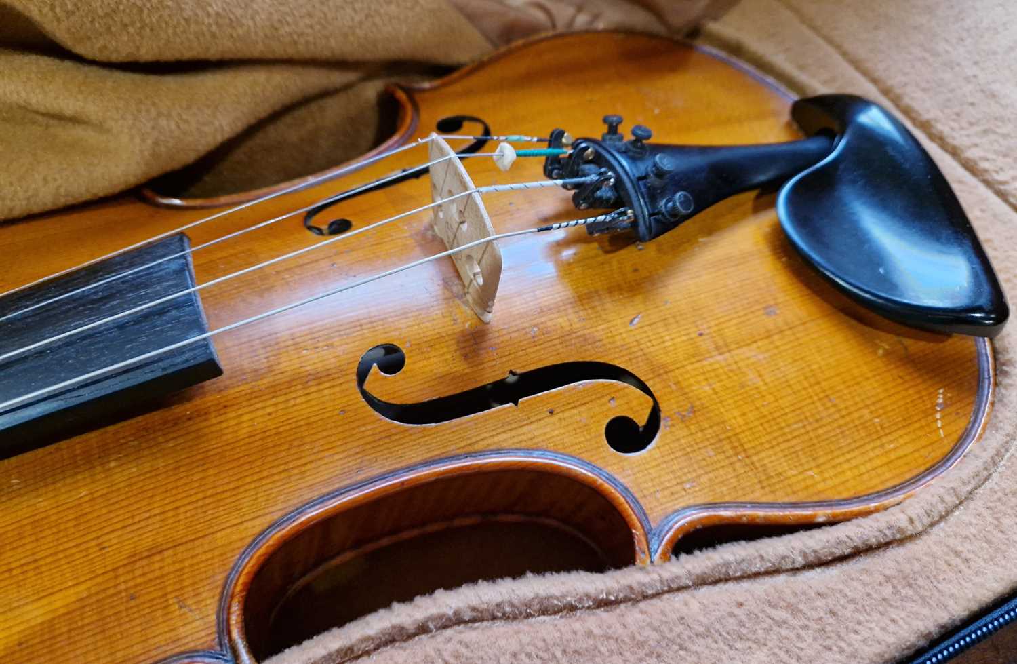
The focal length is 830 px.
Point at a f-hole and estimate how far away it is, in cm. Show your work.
Pixel: (512, 395)
Endpoints: (357, 382), (658, 409)
Size in pixels = sqrt((658 - 357)**2 + (409 - 382)**2) = 302 px
True size ~ 6.3 cm
Distance from the camera = focal length * true size / size in pixels = 830 * 6.3 / 302 = 17.3 cm
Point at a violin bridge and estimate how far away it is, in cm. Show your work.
Pixel: (465, 230)
Endpoints: (434, 134), (489, 321)
Size in pixels = sqrt((489 - 434)**2 + (321 - 134)**2) = 195 px
True size ~ 4.1 cm
Distance from the camera = focal length * true size / size in pixels = 830 * 4.1 / 195 = 17.5 cm
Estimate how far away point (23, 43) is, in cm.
18.9
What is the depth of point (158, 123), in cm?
20.4
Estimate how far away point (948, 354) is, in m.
0.191
